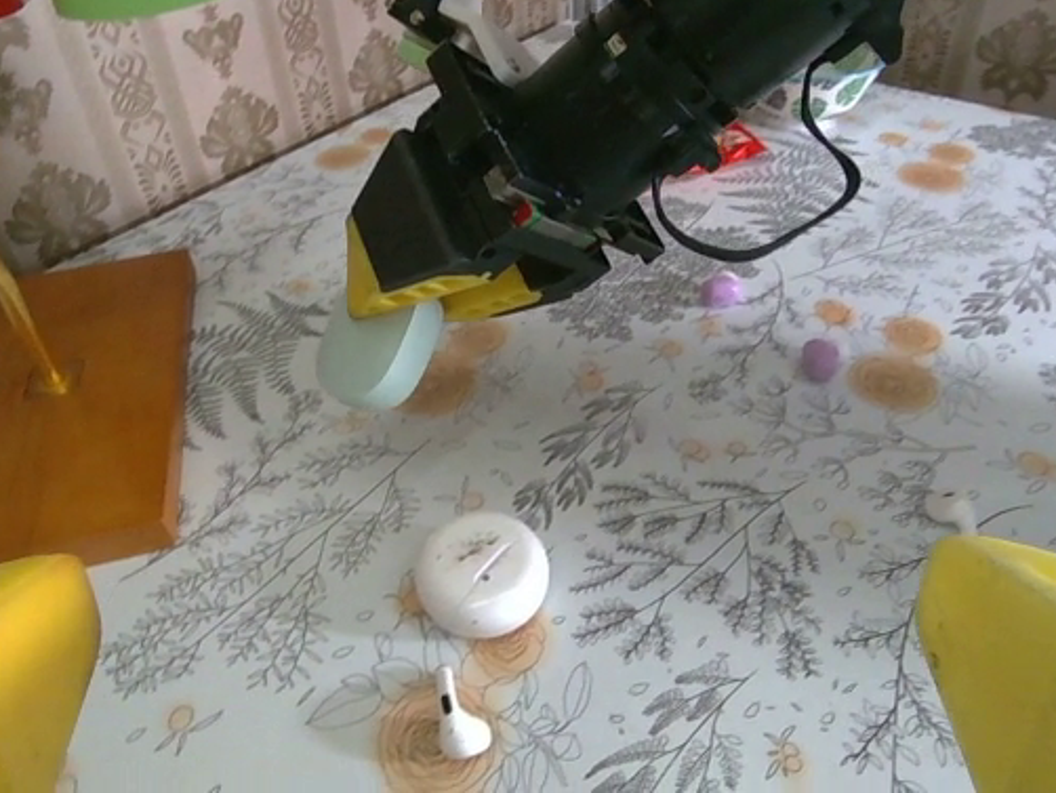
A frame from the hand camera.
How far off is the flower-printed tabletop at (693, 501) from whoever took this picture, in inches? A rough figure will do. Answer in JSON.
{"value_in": 13}
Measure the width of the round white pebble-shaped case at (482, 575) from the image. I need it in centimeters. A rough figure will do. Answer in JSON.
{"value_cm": 5}
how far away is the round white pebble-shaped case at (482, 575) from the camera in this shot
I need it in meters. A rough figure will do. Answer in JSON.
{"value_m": 0.29}
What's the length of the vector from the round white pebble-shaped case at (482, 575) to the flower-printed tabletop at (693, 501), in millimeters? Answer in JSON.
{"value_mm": 99}
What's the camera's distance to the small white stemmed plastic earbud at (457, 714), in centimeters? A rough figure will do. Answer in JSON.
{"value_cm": 26}
